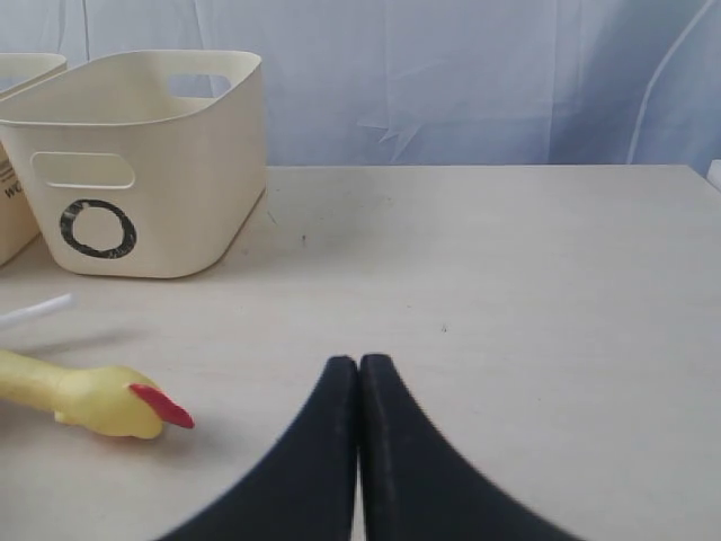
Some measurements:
Estimate the distance from the fingertips to the white tube @ 26,315.
(1) 14.8 in (2) 3.5 in (3) 9.1 in (4) 5.6 in
-> 1
